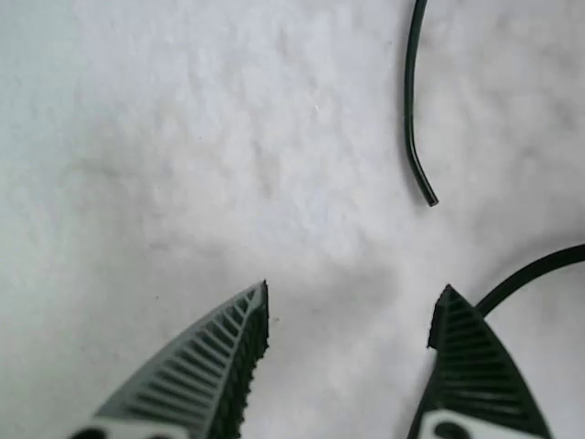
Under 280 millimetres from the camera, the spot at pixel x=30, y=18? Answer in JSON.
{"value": true}

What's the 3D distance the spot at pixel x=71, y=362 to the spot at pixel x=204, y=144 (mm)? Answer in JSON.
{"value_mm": 95}

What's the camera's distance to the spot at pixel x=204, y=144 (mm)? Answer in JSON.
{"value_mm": 144}

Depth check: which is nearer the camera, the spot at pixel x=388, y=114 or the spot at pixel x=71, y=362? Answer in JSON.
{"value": "spot at pixel x=388, y=114"}

